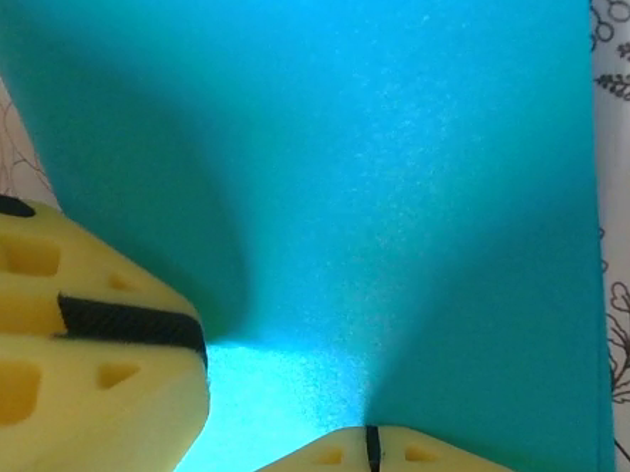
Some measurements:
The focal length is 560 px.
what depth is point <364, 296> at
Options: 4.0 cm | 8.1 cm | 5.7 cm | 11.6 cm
8.1 cm
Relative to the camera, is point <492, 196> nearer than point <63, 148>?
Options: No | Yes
Yes
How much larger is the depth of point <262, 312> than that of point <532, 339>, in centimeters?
2.3 cm
